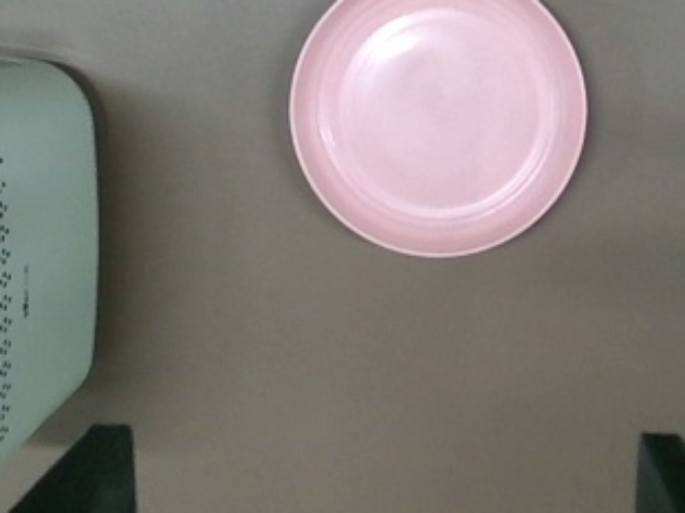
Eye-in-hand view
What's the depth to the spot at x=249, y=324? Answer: 64.5 cm
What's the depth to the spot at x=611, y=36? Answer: 55.5 cm
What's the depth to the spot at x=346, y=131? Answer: 59.4 cm
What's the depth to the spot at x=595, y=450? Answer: 63.2 cm
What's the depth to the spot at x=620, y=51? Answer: 55.6 cm
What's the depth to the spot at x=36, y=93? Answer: 54.3 cm
